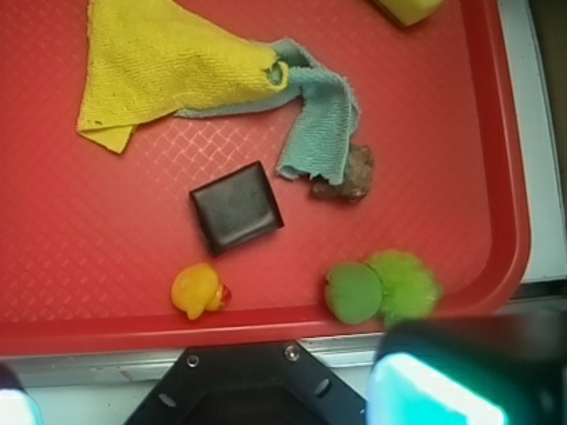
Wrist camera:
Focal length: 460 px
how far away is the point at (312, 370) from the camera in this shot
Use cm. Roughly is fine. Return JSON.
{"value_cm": 26}

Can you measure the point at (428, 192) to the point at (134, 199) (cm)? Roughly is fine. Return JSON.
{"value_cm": 19}

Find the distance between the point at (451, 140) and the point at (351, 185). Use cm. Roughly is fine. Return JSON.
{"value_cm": 9}

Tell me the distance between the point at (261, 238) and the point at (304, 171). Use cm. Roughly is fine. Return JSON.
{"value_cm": 5}

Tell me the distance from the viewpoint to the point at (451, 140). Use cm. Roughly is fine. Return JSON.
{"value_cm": 32}

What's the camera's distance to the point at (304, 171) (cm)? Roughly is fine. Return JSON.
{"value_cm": 29}

